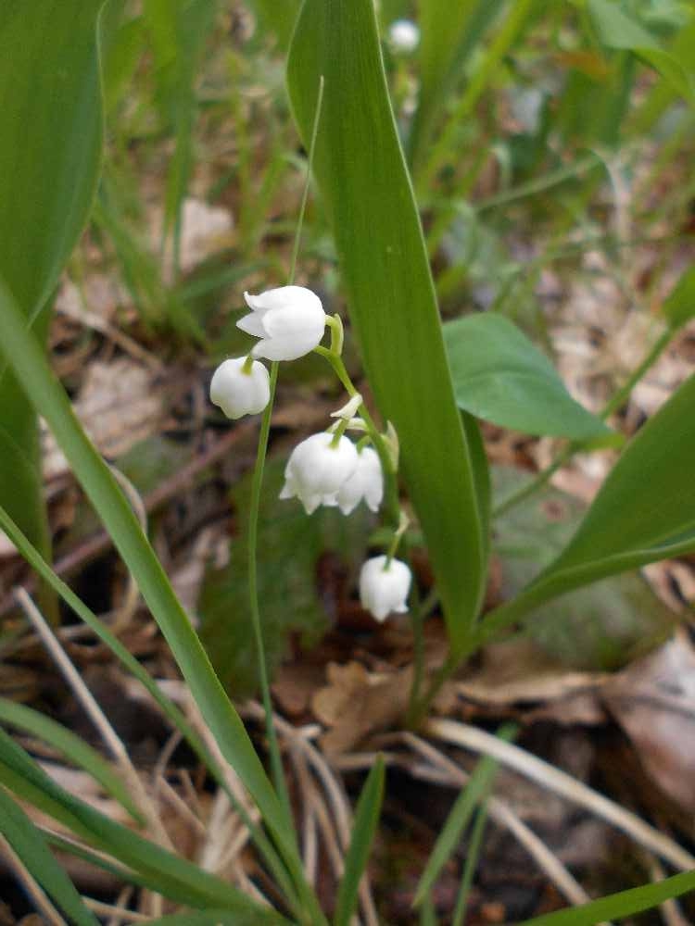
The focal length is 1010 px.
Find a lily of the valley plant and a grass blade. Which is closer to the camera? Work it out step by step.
Lily of the valley plant: pixel (322, 450), depth ≈ 14.9 cm
Grass blade: pixel (456, 823), depth ≈ 18.3 cm
Compare the depths: 14.9 < 18.3
Closer: lily of the valley plant
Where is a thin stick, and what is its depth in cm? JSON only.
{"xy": [94, 714], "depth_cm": 17.9}
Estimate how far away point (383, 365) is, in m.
0.156
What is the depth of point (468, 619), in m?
0.178
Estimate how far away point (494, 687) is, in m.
0.220
